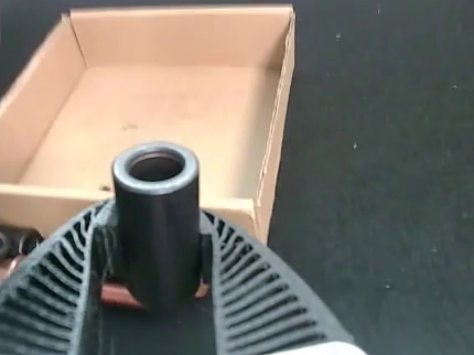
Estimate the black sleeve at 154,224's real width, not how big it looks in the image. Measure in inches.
Looks like 0.7 in.
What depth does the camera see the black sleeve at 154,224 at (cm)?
Estimated at 10.8 cm.
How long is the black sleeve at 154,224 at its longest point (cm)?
Estimated 4.2 cm.
